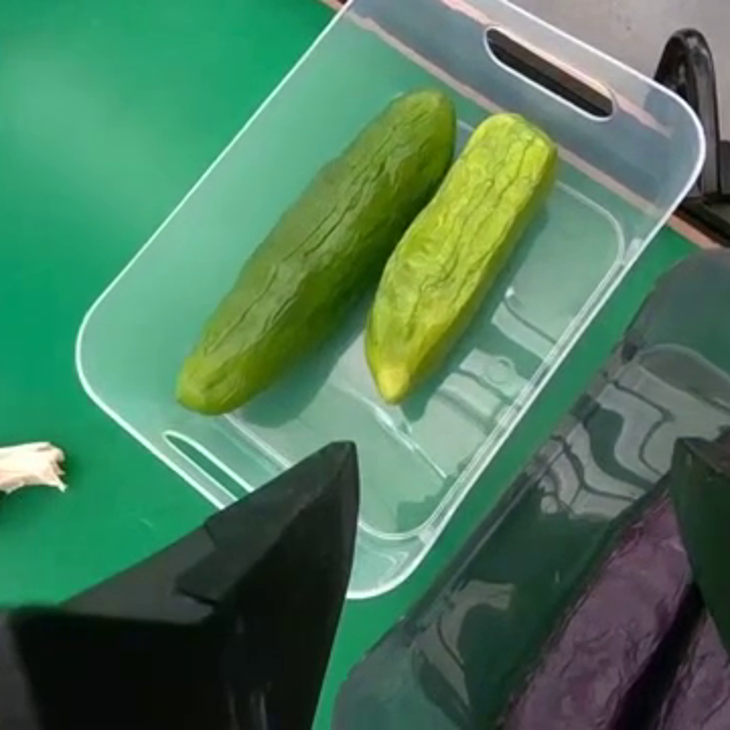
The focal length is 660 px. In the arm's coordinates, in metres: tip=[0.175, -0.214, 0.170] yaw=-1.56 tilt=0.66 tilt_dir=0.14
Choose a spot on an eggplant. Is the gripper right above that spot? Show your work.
Eggplant: at (595, 658)
Going straight down, the gripper lands at: (510, 524)
Gap right in the picture ≈ 0.027 m
Gap up in the picture ≈ -0.044 m
Picture right, in the arm's axes = (cos(yaw), sin(yaw)) = (cos(-1.56), sin(-1.56)) = (0.011, -1.000)
Picture up, in the arm's axes = (-sin(yaw), cos(yaw)) = (1.000, 0.011)
Move = gap right · picture right + gap up · picture up = 0.027 · (0.011, -1.000) + (-0.044) · (1.000, 0.011) = (-0.044, -0.027) m
Target = tip + move = (0.175, -0.214) + (-0.044, -0.027) = (0.131, -0.241) m
Distance to move = √((-0.044)² + (-0.027)²) = 0.052 m
Lined up (within 0.02 m)? 0.052 ≥ 0.02, so no
